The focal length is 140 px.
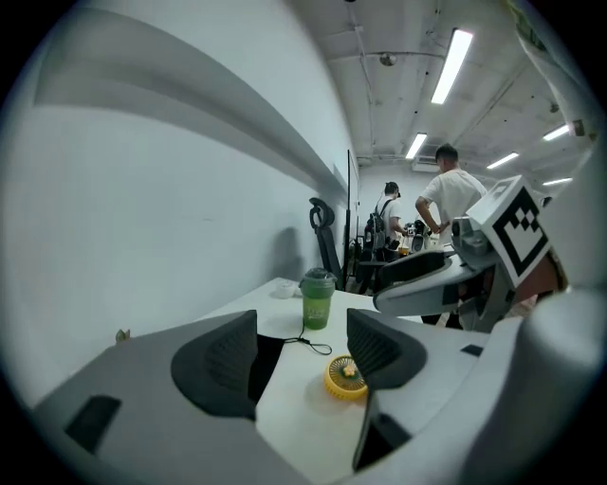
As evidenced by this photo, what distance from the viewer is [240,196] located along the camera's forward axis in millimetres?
548

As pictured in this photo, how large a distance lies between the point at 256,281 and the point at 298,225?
1.680 feet

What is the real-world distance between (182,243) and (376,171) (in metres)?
4.973

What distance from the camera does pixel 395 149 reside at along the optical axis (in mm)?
3211

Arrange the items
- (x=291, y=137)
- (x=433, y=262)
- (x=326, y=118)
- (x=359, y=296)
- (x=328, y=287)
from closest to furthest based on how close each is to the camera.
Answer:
(x=433, y=262), (x=328, y=287), (x=359, y=296), (x=291, y=137), (x=326, y=118)

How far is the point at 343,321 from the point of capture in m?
0.372

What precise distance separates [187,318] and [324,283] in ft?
1.483

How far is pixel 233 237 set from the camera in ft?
1.760

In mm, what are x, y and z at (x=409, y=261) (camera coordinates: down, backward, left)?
(29, -177, -154)

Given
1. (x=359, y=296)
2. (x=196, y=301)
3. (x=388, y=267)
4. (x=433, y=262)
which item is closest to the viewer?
(x=433, y=262)

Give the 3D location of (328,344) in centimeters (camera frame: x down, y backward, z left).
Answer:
(23.9, -28.9, -6.2)

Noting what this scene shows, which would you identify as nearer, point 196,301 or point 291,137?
point 196,301

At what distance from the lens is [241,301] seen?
463 mm

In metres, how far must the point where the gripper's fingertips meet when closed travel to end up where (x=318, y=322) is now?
0.276

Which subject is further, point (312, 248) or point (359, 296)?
point (312, 248)

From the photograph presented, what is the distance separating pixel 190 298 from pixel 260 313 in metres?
0.237

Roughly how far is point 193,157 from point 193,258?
320 millimetres

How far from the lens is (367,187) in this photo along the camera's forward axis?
13.268 ft

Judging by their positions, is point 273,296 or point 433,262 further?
point 273,296

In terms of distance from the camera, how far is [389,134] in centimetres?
268.4

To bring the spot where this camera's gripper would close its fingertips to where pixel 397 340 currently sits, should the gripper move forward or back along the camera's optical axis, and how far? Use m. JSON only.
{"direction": "back", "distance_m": 0.064}

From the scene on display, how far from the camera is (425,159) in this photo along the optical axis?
309.5 centimetres

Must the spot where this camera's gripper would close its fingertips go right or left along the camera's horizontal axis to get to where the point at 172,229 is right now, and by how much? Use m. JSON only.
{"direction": "left", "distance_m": 0.378}

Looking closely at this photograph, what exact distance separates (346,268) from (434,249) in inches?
45.99

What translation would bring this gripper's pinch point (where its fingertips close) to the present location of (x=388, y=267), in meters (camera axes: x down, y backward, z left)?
(-0.015, -0.085, -0.122)

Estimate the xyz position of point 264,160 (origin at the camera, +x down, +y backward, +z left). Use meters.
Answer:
(-0.406, -0.645, 0.189)

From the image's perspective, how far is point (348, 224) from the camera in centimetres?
119.4
